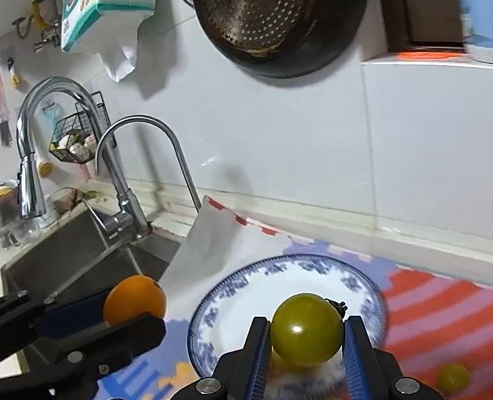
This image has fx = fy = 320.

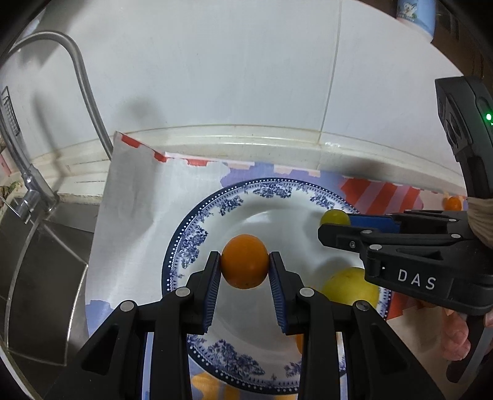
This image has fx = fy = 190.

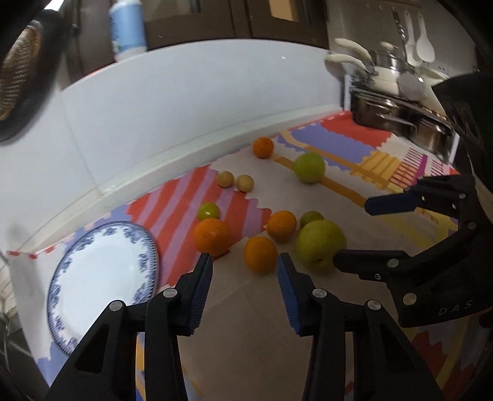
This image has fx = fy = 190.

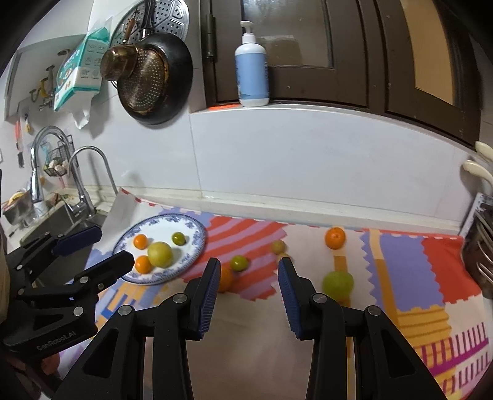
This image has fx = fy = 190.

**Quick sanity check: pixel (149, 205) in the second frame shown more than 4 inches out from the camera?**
yes

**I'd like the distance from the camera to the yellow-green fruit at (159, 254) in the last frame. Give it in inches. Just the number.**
11.9

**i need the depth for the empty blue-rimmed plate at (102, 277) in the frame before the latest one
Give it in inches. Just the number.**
7.3

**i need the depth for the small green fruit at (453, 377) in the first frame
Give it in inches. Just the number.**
7.6

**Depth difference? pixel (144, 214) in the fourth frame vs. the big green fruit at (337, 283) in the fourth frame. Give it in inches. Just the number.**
9.1

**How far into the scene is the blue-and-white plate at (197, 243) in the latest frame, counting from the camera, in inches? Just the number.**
14.4

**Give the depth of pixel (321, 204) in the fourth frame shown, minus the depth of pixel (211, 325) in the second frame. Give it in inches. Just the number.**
10.0

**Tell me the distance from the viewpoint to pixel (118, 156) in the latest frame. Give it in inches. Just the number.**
18.6

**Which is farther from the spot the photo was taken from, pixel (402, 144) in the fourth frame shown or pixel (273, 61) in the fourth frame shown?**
pixel (273, 61) in the fourth frame shown

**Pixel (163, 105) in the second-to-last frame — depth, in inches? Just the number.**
10.3

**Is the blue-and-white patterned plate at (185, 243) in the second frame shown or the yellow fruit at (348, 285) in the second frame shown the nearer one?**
yellow fruit

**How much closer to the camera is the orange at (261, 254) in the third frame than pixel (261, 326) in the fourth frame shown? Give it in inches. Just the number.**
2.3

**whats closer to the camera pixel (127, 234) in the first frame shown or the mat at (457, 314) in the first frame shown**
mat at (457, 314) in the first frame shown

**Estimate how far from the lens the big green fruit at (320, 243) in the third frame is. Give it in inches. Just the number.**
5.9

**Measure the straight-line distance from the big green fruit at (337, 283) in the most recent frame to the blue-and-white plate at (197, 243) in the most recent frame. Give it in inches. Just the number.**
10.5

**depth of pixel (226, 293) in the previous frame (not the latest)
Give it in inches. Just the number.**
6.7

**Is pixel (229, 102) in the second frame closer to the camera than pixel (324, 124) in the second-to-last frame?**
yes

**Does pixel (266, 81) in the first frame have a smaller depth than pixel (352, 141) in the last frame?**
no

